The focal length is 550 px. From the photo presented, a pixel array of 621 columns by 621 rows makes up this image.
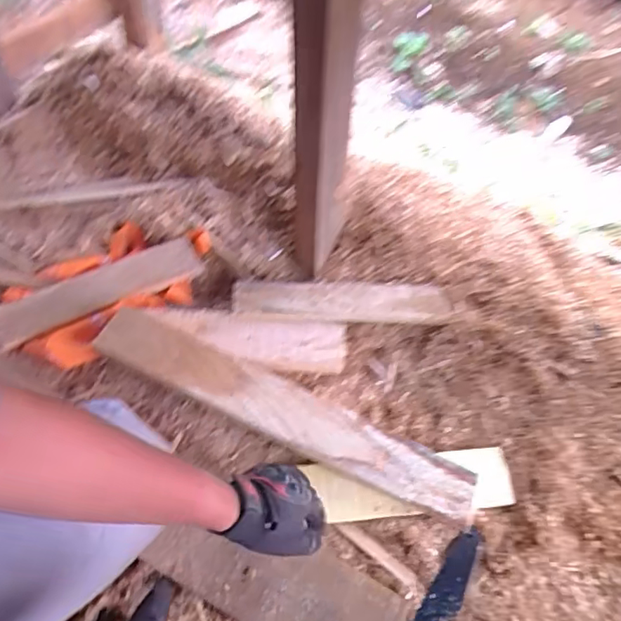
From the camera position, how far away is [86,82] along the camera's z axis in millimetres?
1237

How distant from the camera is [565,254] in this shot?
1.02 meters

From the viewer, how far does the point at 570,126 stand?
89.90 inches

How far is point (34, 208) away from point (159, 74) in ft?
1.40

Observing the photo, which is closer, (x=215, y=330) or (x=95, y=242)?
(x=215, y=330)

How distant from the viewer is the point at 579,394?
87.0cm

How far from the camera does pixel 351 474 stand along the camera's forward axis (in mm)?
796

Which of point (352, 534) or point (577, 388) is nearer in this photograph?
point (352, 534)

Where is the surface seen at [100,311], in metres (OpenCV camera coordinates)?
(-0.365, 0.002, 0.953)

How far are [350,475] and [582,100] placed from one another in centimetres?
218.5

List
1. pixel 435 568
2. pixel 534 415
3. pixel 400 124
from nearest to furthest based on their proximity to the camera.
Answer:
pixel 435 568
pixel 534 415
pixel 400 124

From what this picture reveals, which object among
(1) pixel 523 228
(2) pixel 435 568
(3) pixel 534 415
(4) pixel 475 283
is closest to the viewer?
(2) pixel 435 568

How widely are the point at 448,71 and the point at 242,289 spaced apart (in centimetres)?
199.5

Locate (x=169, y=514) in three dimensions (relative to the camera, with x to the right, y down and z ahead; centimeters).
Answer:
(-13.3, 19.3, 51.9)

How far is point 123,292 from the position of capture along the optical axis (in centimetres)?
101.0

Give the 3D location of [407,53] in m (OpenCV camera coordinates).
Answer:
(0.426, -1.132, 2.426)

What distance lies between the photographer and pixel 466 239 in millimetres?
1033

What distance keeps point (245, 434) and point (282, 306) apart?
0.23m

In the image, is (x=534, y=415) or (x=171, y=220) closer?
(x=534, y=415)

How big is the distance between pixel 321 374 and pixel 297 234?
289 millimetres

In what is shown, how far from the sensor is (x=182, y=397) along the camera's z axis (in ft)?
2.90

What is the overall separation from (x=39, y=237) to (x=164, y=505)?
0.76 m

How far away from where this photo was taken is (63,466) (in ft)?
1.46
